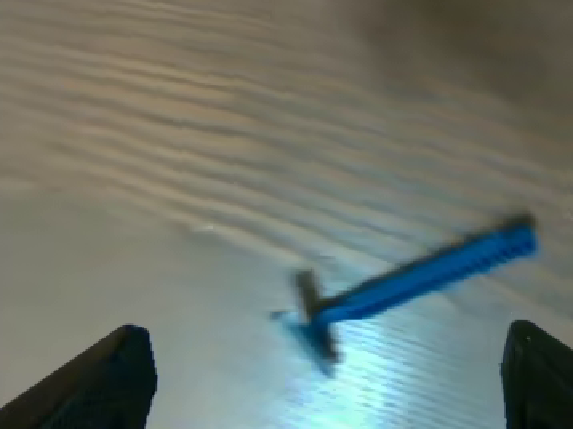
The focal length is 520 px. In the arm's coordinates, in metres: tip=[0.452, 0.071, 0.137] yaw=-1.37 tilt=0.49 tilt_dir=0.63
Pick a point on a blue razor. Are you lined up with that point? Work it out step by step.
Blue razor: at (415, 284)
Where the gripper would land: (379, 236)
Gap right in the image: about 0.016 m
Gap up in the image: about -0.021 m
Image right, in the arm's axes = (cos(yaw), sin(yaw)) = (cos(-1.37), sin(-1.37)) = (0.199, -0.980)
Image up, in the arm's axes = (-sin(yaw), cos(yaw)) = (0.980, 0.199)
Move = gap right * image right + gap up * image up = 0.016 * (0.199, -0.980) + (-0.021) * (0.980, 0.199) = (-0.017, -0.020) m
New position = tip + move = (0.452, 0.071) + (-0.017, -0.020) = (0.435, 0.051) m
Distance to move = sqrt((-0.017)^2 + (-0.020)^2) = 0.026 m
Lined up (within 0.02 m)? 0.026 >= 0.02, so no
